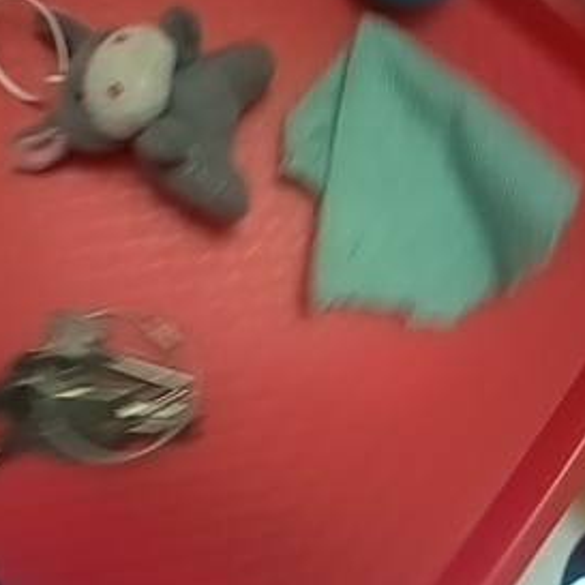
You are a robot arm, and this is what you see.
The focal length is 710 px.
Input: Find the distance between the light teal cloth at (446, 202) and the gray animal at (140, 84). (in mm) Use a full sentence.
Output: Taking depth into account, the light teal cloth at (446, 202) and the gray animal at (140, 84) are 114 mm apart.
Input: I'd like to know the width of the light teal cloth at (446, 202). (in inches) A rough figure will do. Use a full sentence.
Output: The light teal cloth at (446, 202) is approximately 4 in in width.
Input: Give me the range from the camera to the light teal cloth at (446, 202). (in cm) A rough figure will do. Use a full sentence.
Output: The estimated depth of the light teal cloth at (446, 202) from the camera is 25 cm.
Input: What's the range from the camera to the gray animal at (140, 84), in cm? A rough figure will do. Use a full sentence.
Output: Seen from the camera, the gray animal at (140, 84) lies at a depth of 20 cm.
